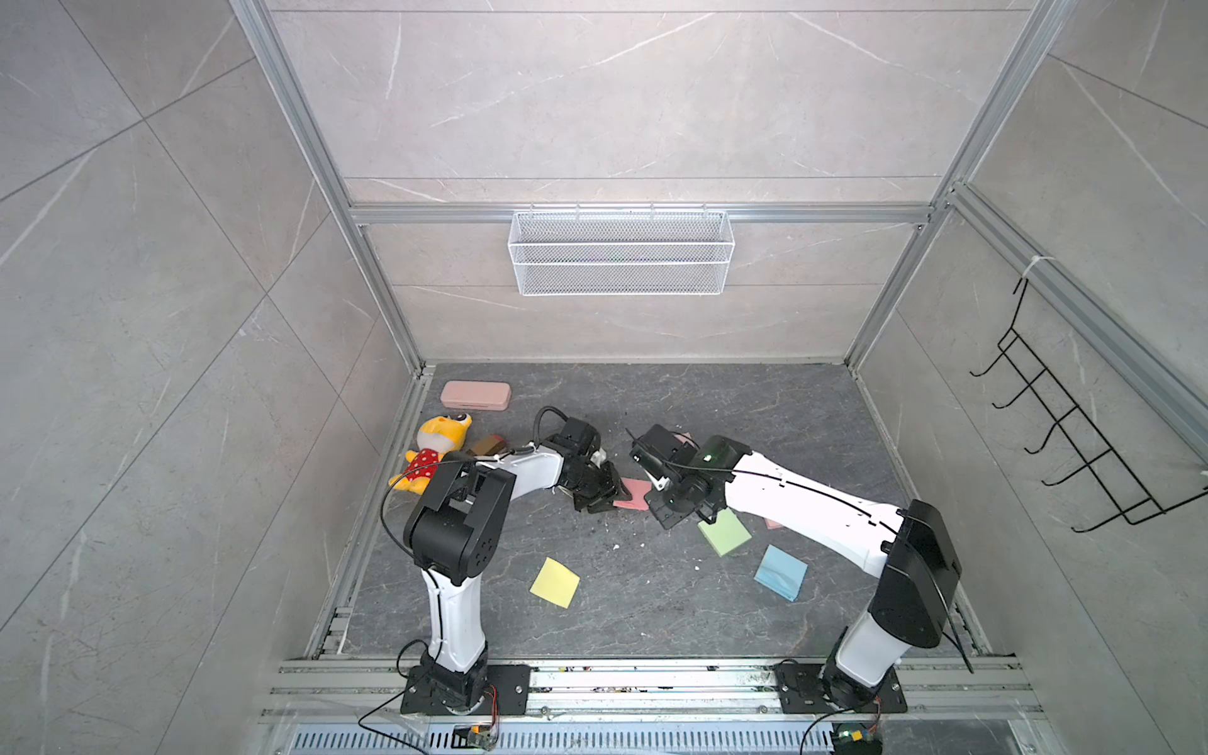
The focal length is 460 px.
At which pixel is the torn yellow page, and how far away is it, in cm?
(555, 582), 86.7 cm
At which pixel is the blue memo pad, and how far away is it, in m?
(784, 574), 0.866 m
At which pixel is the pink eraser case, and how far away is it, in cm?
(492, 396), 112.6 cm
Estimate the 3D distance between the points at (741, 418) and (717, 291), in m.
0.327
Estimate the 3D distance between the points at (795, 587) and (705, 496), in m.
0.415
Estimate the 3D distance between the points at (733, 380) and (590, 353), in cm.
38.8
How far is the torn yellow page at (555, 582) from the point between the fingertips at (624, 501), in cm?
21.0
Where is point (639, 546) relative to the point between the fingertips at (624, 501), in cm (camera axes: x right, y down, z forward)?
2.9, 7.9, -4.8
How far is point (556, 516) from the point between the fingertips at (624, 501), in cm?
14.5
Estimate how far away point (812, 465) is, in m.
1.032
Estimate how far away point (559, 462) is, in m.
0.719
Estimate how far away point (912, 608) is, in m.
0.441
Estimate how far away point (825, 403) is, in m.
1.149
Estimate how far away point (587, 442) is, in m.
0.843
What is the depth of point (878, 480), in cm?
101.2
